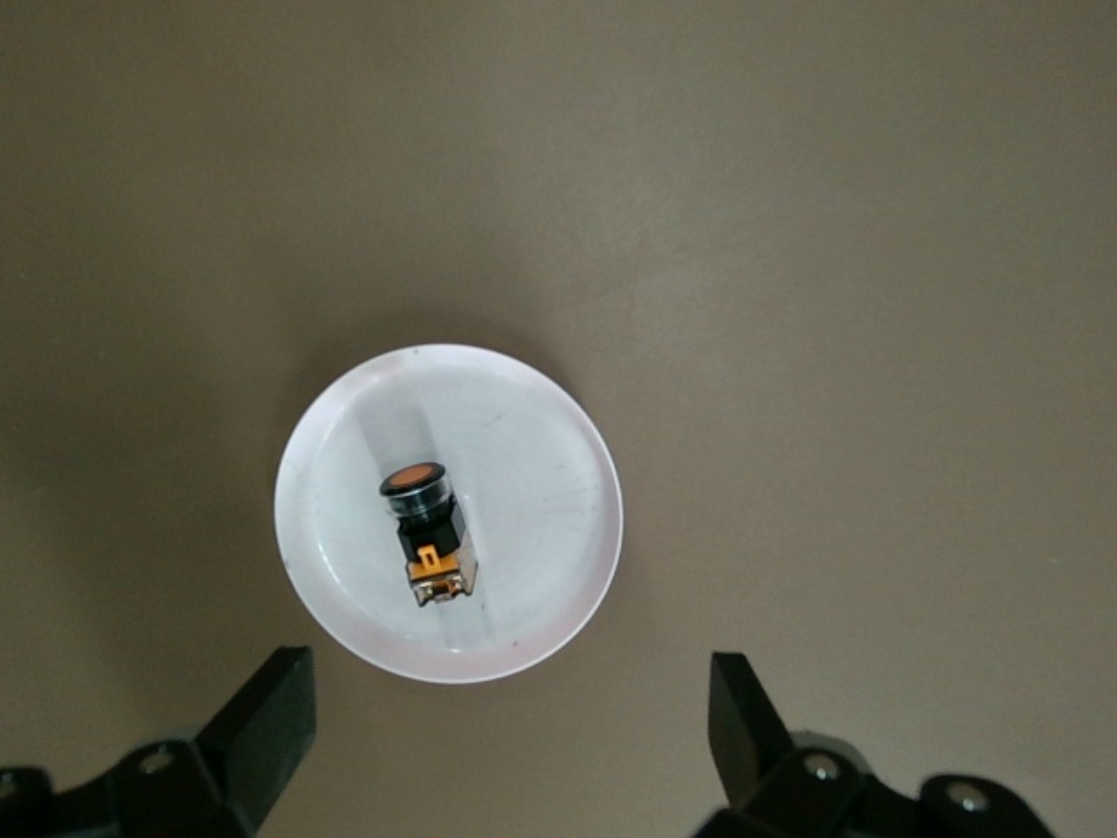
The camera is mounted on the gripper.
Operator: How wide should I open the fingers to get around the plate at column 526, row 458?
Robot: 0.19 m.
